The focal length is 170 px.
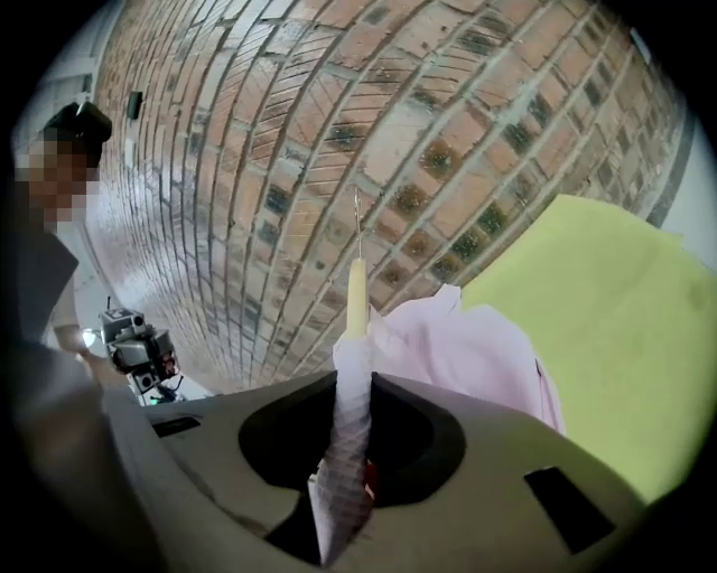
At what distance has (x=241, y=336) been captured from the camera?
1.841 ft

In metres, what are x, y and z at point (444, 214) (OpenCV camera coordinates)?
(0.126, -0.108, 0.223)

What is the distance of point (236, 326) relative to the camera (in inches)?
20.65

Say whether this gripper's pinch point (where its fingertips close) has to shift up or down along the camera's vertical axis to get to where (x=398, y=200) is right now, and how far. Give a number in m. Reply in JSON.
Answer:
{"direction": "up", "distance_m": 0.177}

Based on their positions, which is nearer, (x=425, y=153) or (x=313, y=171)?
(x=425, y=153)

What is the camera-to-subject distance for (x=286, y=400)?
6.2 cm

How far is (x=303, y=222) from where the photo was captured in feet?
0.887

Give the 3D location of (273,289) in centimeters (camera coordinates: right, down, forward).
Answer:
(-20.0, 0.5, 37.7)

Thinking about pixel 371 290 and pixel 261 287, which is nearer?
pixel 371 290

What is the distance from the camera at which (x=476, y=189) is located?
191 mm

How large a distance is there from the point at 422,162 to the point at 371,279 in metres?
0.203

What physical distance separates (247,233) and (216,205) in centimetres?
9.6

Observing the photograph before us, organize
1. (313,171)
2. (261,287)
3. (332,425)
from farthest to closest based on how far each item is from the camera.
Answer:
(261,287), (313,171), (332,425)

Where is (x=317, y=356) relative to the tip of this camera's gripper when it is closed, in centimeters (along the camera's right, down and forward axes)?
(-12.3, 16.8, 40.4)

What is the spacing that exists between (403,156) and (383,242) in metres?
0.130

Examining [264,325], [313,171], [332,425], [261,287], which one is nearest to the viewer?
[332,425]

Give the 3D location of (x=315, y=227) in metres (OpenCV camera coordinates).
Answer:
(-0.073, -0.101, 0.272)

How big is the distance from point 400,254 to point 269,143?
0.279 meters

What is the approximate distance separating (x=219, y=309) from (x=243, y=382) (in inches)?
36.46

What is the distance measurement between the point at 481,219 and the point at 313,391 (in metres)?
0.293

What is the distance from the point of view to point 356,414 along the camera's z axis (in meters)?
0.093

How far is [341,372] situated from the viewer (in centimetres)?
9.8

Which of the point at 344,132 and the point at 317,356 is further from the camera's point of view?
the point at 317,356

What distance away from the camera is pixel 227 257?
347 millimetres

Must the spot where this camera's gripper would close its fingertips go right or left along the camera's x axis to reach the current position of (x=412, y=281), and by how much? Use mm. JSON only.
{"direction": "right", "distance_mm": 105}

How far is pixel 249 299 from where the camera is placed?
418 millimetres

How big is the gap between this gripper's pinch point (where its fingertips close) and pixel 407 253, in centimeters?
21.4
